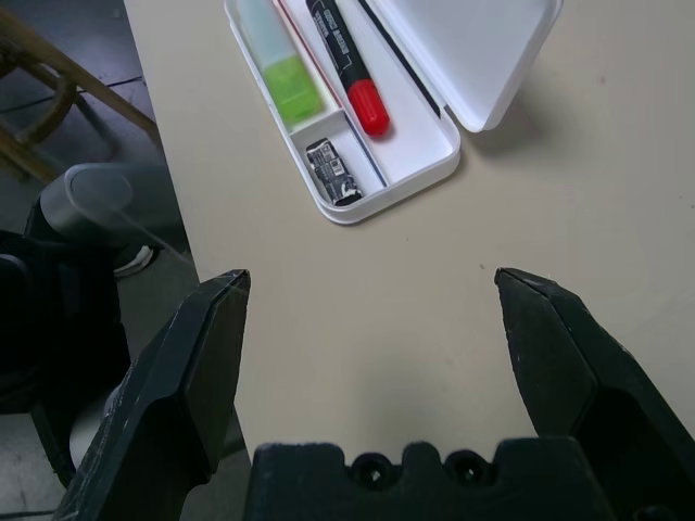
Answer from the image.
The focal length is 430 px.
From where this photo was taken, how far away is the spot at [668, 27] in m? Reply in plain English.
I'd say 0.241 m.
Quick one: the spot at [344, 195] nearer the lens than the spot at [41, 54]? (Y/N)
Y
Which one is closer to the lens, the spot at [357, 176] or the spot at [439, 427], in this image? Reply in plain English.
That's the spot at [439, 427].
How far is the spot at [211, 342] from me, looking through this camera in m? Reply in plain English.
0.090 m from the camera.
